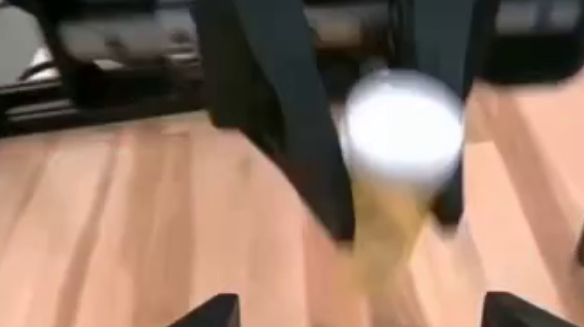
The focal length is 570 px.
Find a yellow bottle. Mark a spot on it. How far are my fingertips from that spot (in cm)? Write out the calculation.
Where the fingertips would meet: pixel (365, 318), depth ≈ 10.9 cm
Yellow bottle: pixel (402, 121), depth ≈ 13.0 cm
Forward = object depth - fingertip depth = 13.0 - 10.9 = 2.1 cm
Right of the fingertips ≈ 1.1 cm
Down from the fingertips ≈ -4.1 cm
Total distance = √(forward² + right² + down²) = √(2.1² + 1.1² + (-4.1)²) = 4.7 cm
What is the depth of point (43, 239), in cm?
49.9
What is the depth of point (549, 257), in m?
0.422
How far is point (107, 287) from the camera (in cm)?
45.4
